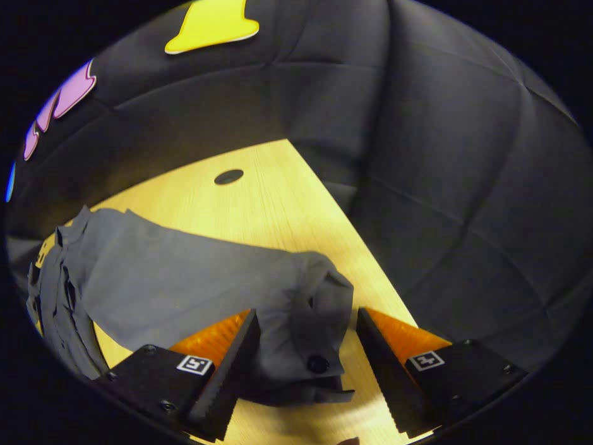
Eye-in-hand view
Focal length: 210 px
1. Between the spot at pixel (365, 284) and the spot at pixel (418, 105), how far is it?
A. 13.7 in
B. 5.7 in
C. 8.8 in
A
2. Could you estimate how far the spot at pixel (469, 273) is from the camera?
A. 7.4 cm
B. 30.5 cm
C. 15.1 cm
B
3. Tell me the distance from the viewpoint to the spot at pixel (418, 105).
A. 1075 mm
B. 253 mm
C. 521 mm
B
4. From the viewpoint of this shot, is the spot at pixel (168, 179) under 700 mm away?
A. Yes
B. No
A
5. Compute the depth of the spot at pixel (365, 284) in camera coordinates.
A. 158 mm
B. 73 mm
A
